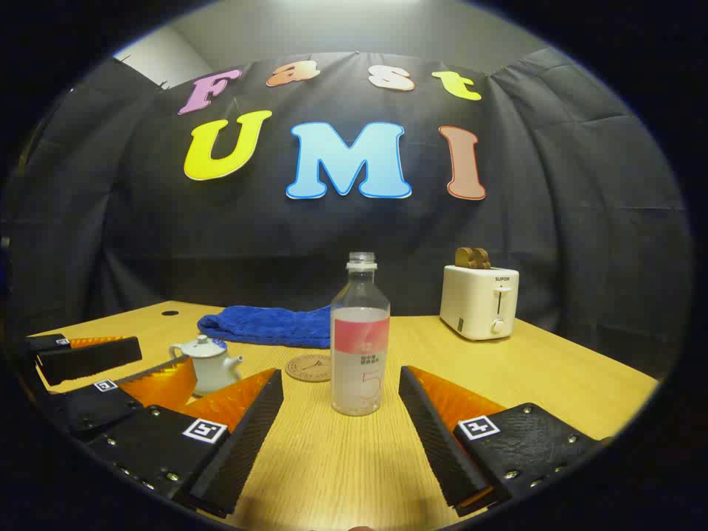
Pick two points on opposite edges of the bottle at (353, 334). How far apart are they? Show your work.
Physical size ≈ 5.4 cm
Edges: (330, 334), (389, 334)
Size in pixels = 389 - 330 = 59 px
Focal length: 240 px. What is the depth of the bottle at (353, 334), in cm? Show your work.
Depth = focal length × physical size / size in pixels = 240 × 5.4 / 59 = 22.0 cm
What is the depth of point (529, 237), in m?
0.588
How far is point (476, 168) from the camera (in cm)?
60.1
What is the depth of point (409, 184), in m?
0.621
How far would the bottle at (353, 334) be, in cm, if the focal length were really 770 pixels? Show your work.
Depth = focal length × physical size / size in pixels = 770 × 5.4 / 59 = 70.5 cm
